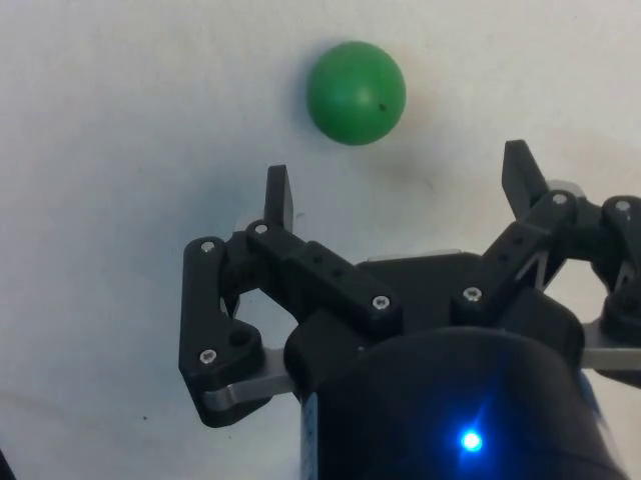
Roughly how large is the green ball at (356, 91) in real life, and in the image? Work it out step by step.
True span ≈ 4.3 cm
Edges: (356, 42), (356, 144)
Span in pixels = 144 - 42 = 102 px
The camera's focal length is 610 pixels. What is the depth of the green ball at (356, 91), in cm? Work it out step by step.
Depth = focal length * true span / span in pixels = 610 * 4.3 / 102 = 25.7 cm
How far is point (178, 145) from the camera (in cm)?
31.3
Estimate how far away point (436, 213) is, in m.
0.337
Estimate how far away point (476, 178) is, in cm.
32.2
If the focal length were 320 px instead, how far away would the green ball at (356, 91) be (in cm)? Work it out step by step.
Depth = focal length * true span / span in pixels = 320 * 4.3 / 102 = 13.5 cm
